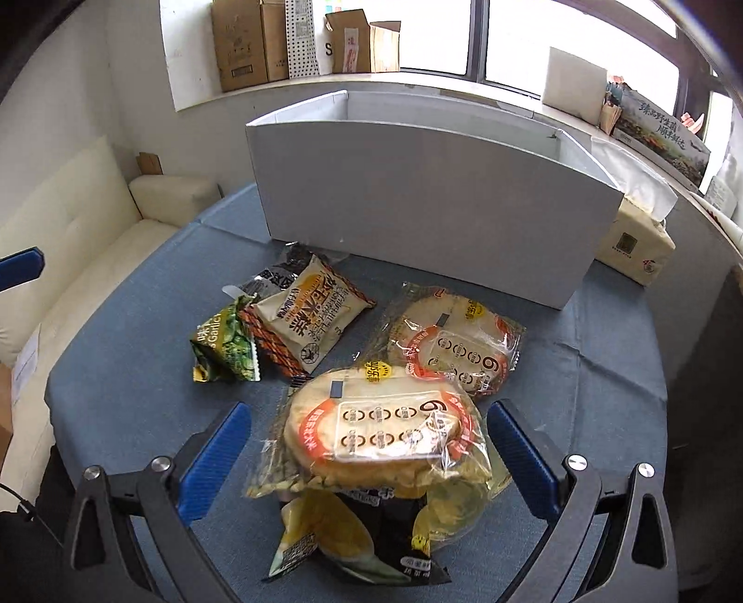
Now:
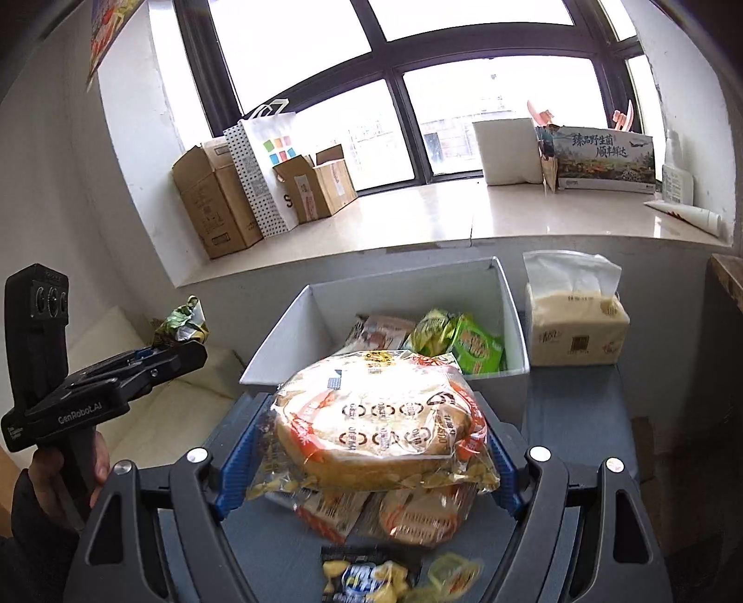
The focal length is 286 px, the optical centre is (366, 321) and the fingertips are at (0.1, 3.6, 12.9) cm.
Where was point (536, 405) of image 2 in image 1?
[582, 285]
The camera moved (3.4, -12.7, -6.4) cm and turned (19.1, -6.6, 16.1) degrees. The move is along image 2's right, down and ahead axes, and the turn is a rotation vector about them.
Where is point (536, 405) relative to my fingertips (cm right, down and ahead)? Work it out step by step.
Match in image 1: (582, 285)
Lens distortion: too large to triangulate
Estimated depth ≈ 28.1 cm
Right of the camera ≈ 19.8 cm
Down from the camera ≈ 9.9 cm
From the fingertips = (right, down, depth) - fingertips = (19.8, 9.9, 28.1) - (0.1, 3.6, 12.9) = (19.7, 6.3, 15.2) cm
Is that point where the fingertips would close? no
